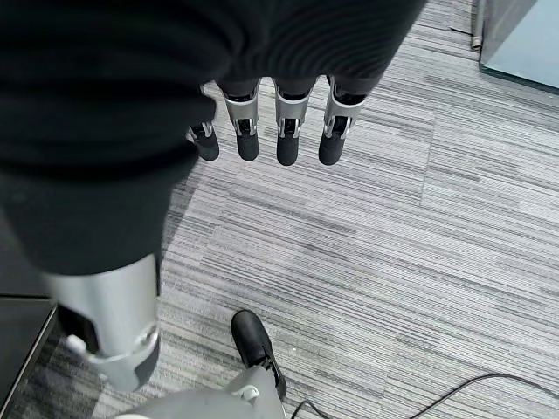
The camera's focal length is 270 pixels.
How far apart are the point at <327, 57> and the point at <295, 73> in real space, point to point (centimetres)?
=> 1.0 centimetres.
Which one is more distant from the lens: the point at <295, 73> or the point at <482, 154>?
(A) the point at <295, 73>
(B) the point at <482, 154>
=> B
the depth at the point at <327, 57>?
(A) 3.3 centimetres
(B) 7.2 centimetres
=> B
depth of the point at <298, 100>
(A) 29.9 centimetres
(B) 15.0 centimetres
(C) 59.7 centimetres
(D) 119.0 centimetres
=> B
